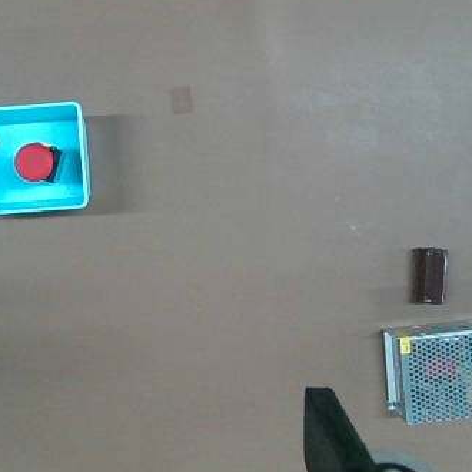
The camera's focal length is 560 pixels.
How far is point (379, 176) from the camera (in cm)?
63.6
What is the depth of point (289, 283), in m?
0.638
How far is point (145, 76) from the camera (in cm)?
62.8
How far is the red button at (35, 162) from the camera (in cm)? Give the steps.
True size ≈ 4.0 cm
Edge pixels: (15, 162), (55, 162)
Size in the image = 55 - 15 = 40 px
Depth = focal length * true size / size in the image = 560 * 4.0 / 40 = 56.0 cm
